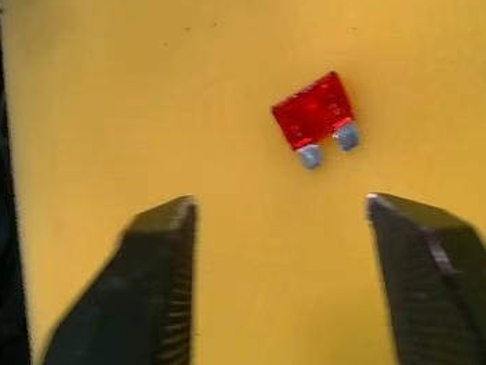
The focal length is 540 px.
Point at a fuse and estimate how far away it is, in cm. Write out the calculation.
Position in the image: (314, 111)
Opposite edges: (286, 139), (350, 105)
Size in the image = sqrt((350 - 286)^2 + (139 - 105)^2) = 72 px
Real size: about 1.8 cm
Depth = focal length * real size / size in the image = 540 * 1.8 / 72 = 13.5 cm
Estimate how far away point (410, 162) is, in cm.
12.5
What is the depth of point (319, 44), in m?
0.144
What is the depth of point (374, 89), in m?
0.134
